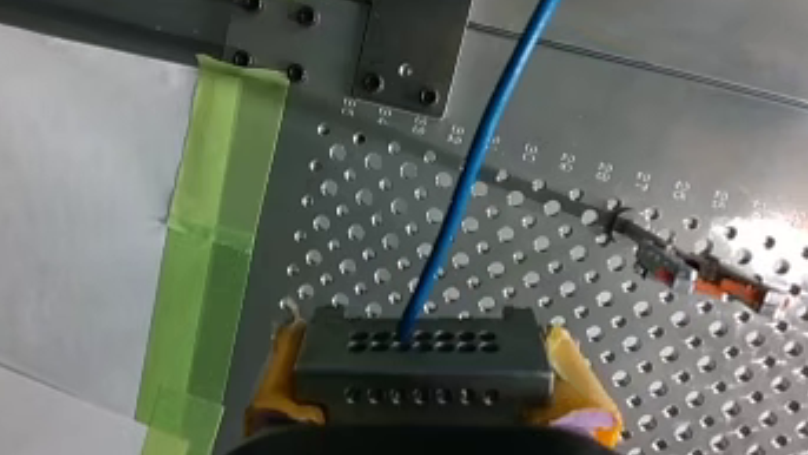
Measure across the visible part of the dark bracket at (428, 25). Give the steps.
Physical span ≈ 4.8 cm
Endpoints: (372, 13), (461, 32)
Span in the image = √((461 - 372)² + (32 - 13)²) = 91 px
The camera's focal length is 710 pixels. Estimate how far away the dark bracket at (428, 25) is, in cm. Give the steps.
Depth = focal length · physical span / span in the image = 710 · 4.8 / 91 = 37.5 cm
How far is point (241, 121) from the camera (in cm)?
38.9
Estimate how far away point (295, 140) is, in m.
0.387
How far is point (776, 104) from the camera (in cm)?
35.8
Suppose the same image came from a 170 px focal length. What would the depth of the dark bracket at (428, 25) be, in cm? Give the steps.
Depth = focal length · physical span / span in the image = 170 · 4.8 / 91 = 9.0 cm
